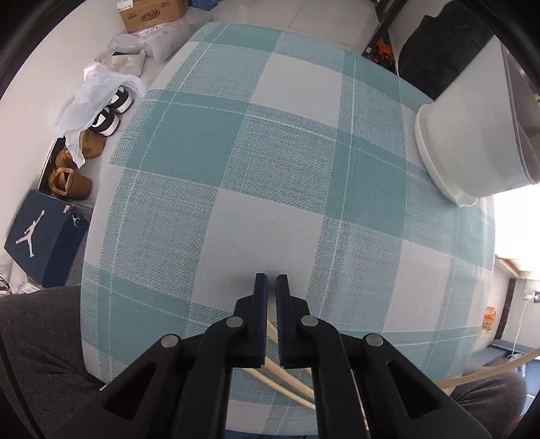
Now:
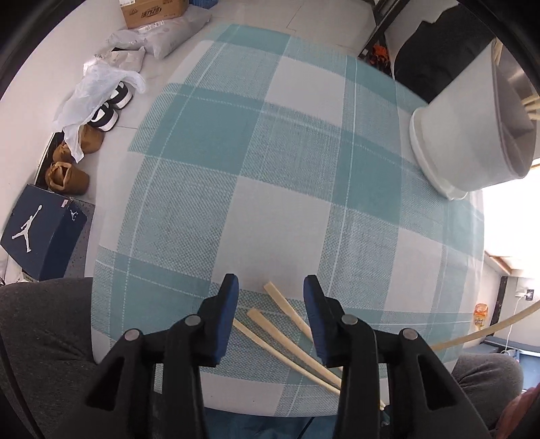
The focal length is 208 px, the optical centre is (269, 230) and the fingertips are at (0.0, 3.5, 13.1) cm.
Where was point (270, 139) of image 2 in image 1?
[255, 146]
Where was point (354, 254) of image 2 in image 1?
[350, 272]
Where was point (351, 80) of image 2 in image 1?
[349, 76]
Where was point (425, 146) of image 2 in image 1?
[432, 147]
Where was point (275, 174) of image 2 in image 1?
[259, 184]
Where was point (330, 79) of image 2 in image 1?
[326, 76]
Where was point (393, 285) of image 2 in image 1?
[395, 303]
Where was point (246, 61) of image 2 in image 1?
[232, 61]
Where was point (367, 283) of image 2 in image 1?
[364, 303]
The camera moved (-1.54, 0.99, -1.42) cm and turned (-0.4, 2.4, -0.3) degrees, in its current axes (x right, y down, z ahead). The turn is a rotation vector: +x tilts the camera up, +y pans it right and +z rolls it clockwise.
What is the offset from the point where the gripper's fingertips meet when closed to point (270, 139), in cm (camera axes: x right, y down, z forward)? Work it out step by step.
Same point in image 1: (255, 146)
Lens distortion: small
Corrected for the turn = (255, 146) rotated by (0.4, -2.4, 0.3) degrees = (247, 144)
Parallax in x = 247 - 270 = -23 px
Pixels from centre = 247 - 269 = -22 px
Depth = (focal length · move right - pixels from centre · move ahead) / parallax = (208 · (-1.54) - (-22) · (-1.42)) / (-23) = (-320.32 - 31.24) / (-23) = -351.56 / (-23) = 15.3 cm
Right of the camera ≈ 0.1 cm
Down from the camera ≈ -7.1 cm
Offset = (right, down, depth) - fingertips = (0.1, -7.1, 15.3) - (0.0, 3.5, 13.1) = (0.1, -10.6, 2.2) cm
Is that point where the fingertips would close? no
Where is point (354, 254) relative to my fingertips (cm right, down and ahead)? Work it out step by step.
Same point in image 1: (350, 272)
Lens distortion: too large to triangulate
Depth by eye ≈ 14.9 cm
Right of the camera ≈ 6.5 cm
Down from the camera ≈ 1.8 cm
Offset = (right, down, depth) - fingertips = (6.5, 1.8, 14.9) - (0.0, 3.5, 13.1) = (6.5, -1.7, 1.8) cm
Is that point where the fingertips would close? no
